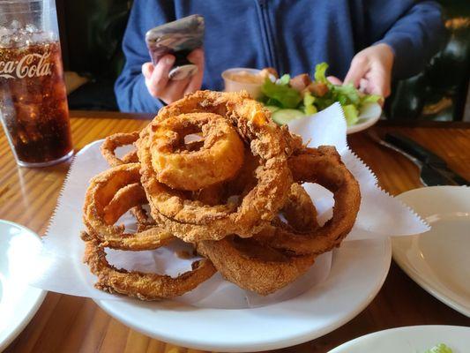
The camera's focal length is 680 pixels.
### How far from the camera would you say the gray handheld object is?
The distance between the camera and the gray handheld object comes out to 82.1 centimeters.

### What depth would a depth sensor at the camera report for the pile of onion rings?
The z-distance from the camera to the pile of onion rings is 53.5 centimeters.

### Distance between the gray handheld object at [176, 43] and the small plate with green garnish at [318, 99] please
Going straight from the gray handheld object at [176, 43] to the small plate with green garnish at [318, 99] covers 22.3 centimeters.

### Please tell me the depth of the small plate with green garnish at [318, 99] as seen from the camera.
In camera coordinates, the small plate with green garnish at [318, 99] has a depth of 93.1 centimeters.

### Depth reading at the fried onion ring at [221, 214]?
The camera is separated from the fried onion ring at [221, 214] by 49.0 centimeters.

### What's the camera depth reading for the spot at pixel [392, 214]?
In camera coordinates, the spot at pixel [392, 214] has a depth of 57.9 centimeters.

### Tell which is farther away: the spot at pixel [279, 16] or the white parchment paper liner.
Of the spot at pixel [279, 16] and the white parchment paper liner, the camera is farther from the spot at pixel [279, 16].

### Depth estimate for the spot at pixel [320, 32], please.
The spot at pixel [320, 32] is at a depth of 115.7 centimeters.

